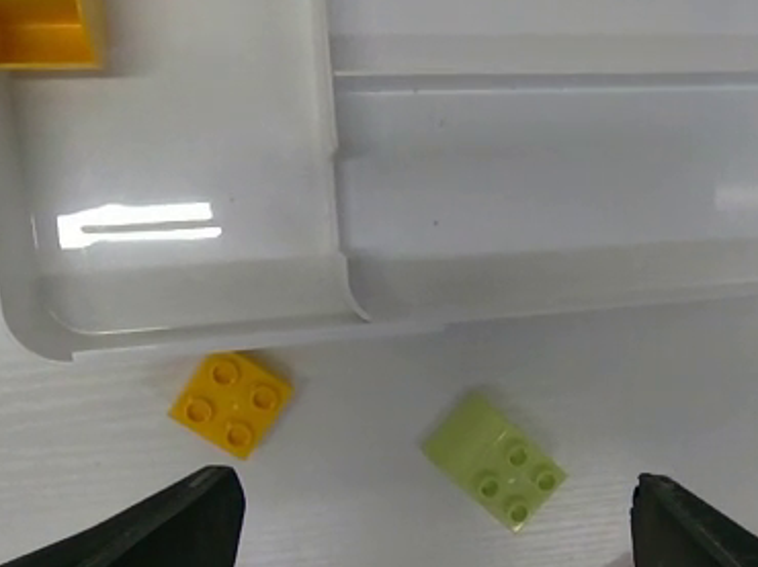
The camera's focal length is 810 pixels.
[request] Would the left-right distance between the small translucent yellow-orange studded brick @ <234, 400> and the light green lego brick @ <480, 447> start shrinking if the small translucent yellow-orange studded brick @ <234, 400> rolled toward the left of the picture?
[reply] no
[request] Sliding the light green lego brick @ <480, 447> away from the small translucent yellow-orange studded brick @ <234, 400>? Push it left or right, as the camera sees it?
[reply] right
